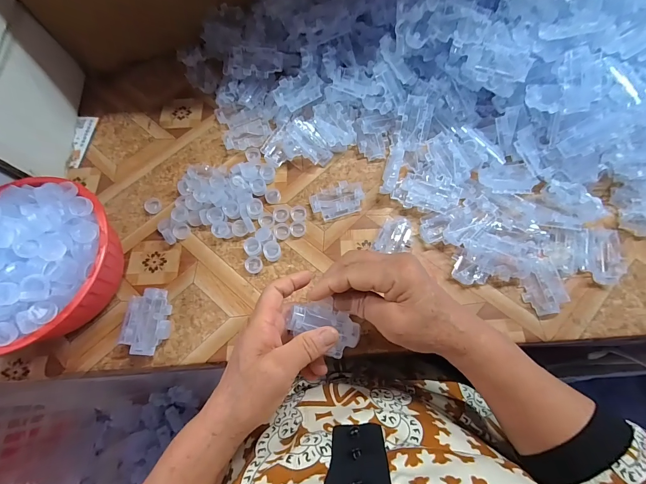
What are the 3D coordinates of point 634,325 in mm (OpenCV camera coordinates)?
(341, 92, 339)

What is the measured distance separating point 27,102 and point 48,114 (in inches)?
1.17

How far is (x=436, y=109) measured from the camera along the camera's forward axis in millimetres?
415

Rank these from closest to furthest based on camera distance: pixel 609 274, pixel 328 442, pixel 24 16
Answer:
pixel 328 442 → pixel 609 274 → pixel 24 16

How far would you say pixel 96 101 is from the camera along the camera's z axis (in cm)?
47.7

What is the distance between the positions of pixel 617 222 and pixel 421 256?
9.80 inches

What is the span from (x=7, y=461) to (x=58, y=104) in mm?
846

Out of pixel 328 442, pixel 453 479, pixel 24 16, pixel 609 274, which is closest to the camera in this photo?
pixel 453 479

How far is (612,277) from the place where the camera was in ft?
1.139

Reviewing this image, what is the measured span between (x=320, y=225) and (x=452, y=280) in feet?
0.568

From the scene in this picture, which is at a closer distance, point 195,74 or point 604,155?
point 604,155

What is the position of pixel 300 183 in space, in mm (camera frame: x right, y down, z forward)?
(-30, -79, 423)

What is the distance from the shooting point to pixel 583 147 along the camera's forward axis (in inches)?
14.66

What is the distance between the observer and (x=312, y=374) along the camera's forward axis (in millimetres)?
312

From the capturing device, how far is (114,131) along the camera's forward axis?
1.522 feet

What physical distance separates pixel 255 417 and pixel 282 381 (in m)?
0.035

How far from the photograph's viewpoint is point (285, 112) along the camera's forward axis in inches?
17.22

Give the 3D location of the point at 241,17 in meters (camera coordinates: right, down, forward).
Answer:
(-0.125, -0.344, 0.476)

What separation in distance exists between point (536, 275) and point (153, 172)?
0.507m

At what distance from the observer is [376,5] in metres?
0.392

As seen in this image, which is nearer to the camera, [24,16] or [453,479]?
[453,479]

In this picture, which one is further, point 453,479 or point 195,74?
point 195,74

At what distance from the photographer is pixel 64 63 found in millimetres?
452
